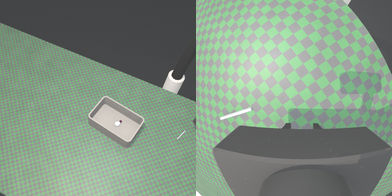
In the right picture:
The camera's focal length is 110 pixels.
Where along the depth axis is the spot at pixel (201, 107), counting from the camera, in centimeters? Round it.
From the lens, the spot at pixel (201, 107) is about 16cm away.

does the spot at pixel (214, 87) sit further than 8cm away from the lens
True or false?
true

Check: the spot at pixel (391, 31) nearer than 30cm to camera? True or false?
false

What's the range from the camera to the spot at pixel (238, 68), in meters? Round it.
From the lens, the spot at pixel (238, 68) is about 0.14m away.

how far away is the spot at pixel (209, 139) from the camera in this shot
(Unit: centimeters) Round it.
The z-distance from the camera to the spot at pixel (209, 139) is 17cm.

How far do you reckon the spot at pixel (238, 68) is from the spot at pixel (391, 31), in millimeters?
The actual distance between the spot at pixel (238, 68) and the spot at pixel (391, 31) is close to 1329mm.

